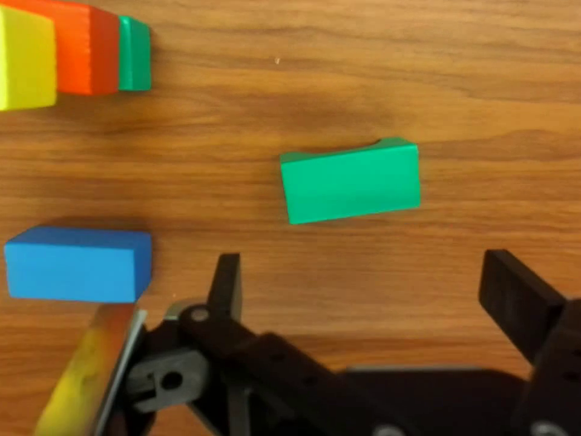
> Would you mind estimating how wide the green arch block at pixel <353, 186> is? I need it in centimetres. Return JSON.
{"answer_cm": 3.0}
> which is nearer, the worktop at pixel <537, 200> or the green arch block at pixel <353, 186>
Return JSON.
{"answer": "green arch block"}
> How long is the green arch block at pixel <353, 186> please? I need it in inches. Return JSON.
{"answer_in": 2.4}
